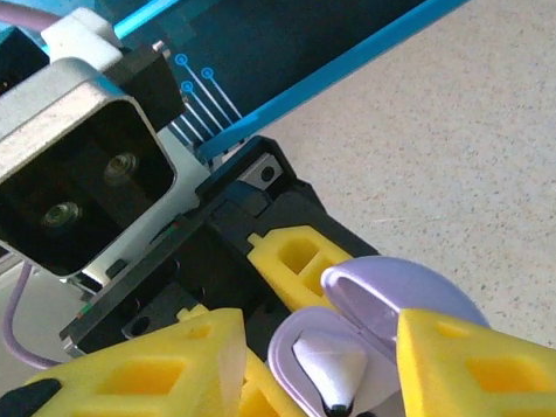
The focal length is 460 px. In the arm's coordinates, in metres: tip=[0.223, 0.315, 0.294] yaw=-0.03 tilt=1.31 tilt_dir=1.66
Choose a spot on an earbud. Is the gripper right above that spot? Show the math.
Earbud: pixel (331, 358)
Where the gripper would land: (341, 352)
Error right in the image ≈ -0.002 m
Error up in the image ≈ -0.001 m
Image right, in the arm's axes = (cos(yaw), sin(yaw)) = (cos(-0.03), sin(-0.03)) = (1.000, -0.030)
Image up, in the arm's axes = (-sin(yaw), cos(yaw)) = (0.030, 1.000)
Move = error right × image right + error up × image up = -0.002 × (1.000, -0.030) + (-0.001) × (0.030, 1.000) = (-0.002, -0.001) m
New position = tip + move = (0.223, 0.315) + (-0.002, -0.001) = (0.221, 0.314) m
Length of the move = √((-0.002)² + (-0.001)²) = 0.002 m
Lined up (within 0.02 m)? 0.002 < 0.02, so yes
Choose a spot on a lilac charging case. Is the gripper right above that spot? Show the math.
Lilac charging case: pixel (370, 287)
Where the gripper would land: (341, 352)
Error right in the image ≈ 0.012 m
Error up in the image ≈ 0.008 m
Image right, in the arm's axes = (cos(yaw), sin(yaw)) = (cos(-0.03), sin(-0.03)) = (1.000, -0.030)
Image up, in the arm's axes = (-sin(yaw), cos(yaw)) = (0.030, 1.000)
Move = error right × image right + error up × image up = 0.012 × (1.000, -0.030) + 0.008 × (0.030, 1.000) = (0.012, 0.008) m
New position = tip + move = (0.223, 0.315) + (0.012, 0.008) = (0.235, 0.323) m
Length of the move = √(0.012² + 0.008²) = 0.014 m
Lined up (within 0.02 m)? 0.014 < 0.02, so yes
